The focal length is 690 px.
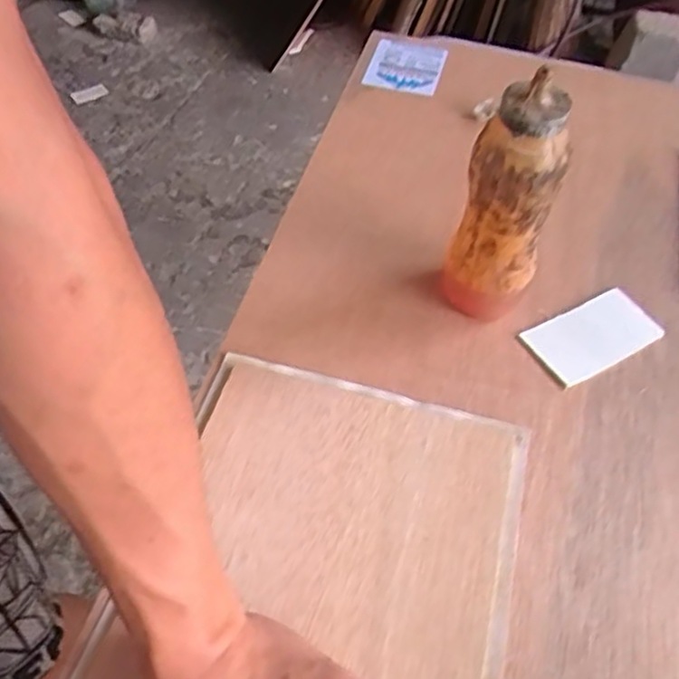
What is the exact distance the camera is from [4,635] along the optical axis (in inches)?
20.31

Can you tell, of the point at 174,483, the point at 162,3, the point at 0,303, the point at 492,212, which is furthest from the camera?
the point at 162,3

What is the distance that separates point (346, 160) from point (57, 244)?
460 mm

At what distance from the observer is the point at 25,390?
207mm

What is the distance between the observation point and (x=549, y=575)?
0.390m

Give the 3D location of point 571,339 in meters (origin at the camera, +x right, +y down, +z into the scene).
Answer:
(0.163, 0.000, 0.483)

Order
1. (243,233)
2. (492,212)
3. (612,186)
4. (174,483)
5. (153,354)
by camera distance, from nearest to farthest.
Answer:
(153,354)
(174,483)
(492,212)
(612,186)
(243,233)

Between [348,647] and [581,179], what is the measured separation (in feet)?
1.469

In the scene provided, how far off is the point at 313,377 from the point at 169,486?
0.703ft

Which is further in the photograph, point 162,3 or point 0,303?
point 162,3

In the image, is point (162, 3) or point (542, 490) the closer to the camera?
point (542, 490)

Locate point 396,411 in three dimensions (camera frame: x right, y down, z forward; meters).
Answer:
(0.037, 0.047, 0.448)

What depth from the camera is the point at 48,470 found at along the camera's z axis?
23.3cm

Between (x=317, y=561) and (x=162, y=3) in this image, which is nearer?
(x=317, y=561)

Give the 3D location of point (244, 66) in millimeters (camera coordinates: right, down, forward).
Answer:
(-302, -870, 2198)

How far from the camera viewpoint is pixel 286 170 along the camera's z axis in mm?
1842

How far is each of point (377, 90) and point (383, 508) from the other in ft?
1.459

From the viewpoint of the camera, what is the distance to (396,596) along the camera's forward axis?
0.373 metres

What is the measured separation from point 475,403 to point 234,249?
49.59 inches

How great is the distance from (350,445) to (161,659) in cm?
17.7

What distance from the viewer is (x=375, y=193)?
0.597 metres

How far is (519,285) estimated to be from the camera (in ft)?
1.565

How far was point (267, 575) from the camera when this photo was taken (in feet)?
1.232
